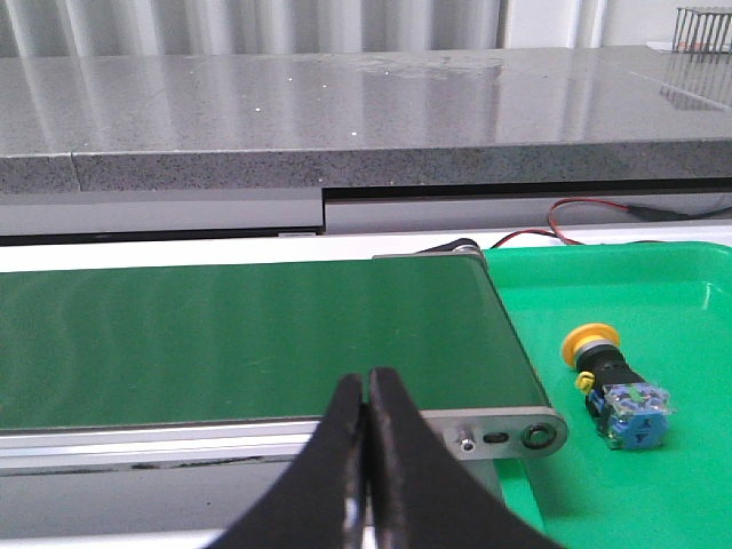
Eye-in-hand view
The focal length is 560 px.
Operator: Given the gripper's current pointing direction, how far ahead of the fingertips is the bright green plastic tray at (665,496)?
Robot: 13.7 cm
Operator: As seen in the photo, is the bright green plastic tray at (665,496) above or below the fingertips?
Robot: Below
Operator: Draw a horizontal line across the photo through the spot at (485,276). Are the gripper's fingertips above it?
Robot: No
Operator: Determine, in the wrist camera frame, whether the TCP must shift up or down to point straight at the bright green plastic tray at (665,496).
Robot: Down
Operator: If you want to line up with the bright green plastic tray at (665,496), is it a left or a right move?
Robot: Right
